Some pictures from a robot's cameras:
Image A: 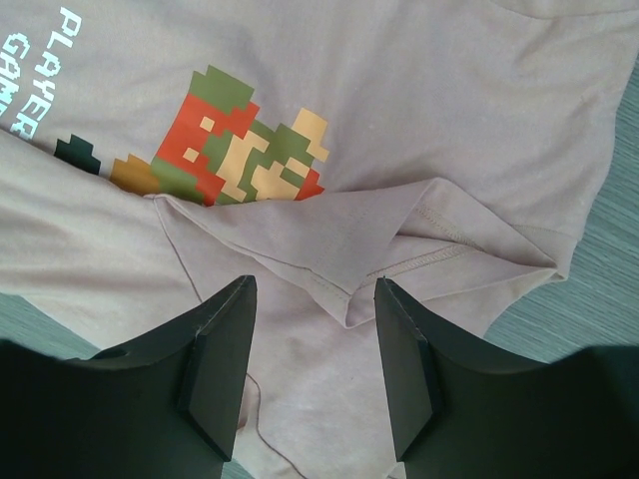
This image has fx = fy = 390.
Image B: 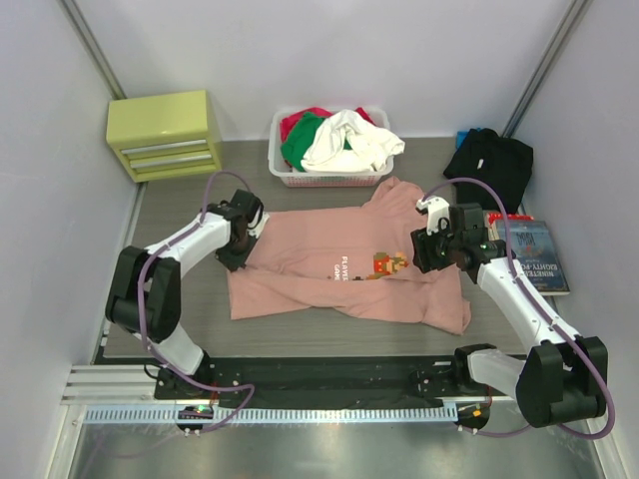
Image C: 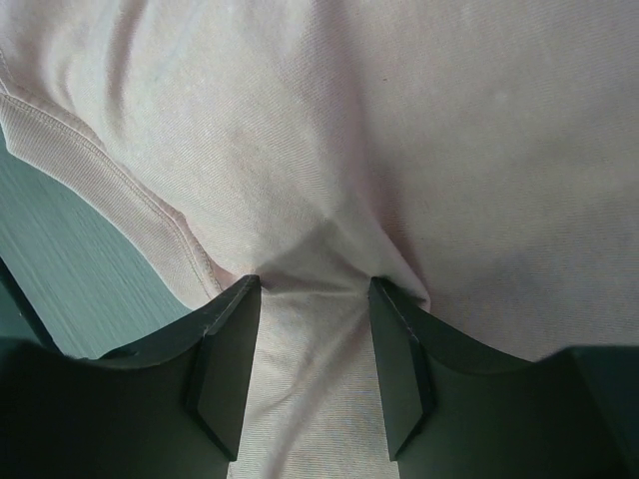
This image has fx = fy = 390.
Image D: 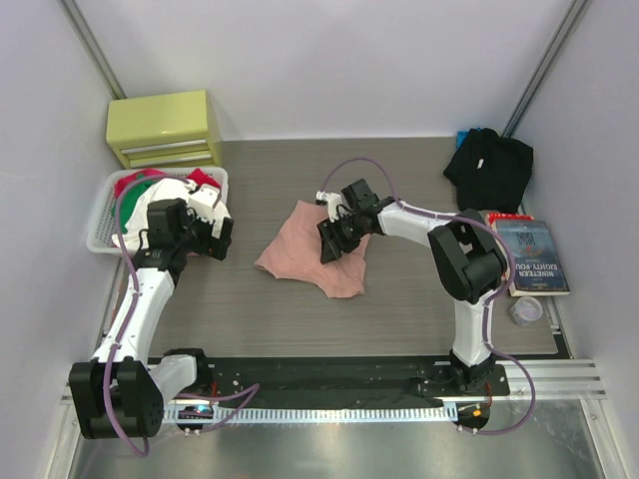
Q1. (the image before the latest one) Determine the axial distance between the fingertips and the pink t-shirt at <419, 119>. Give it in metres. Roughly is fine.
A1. Something like 0.03 m.

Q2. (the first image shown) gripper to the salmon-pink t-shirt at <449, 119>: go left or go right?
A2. Confirmed: right.

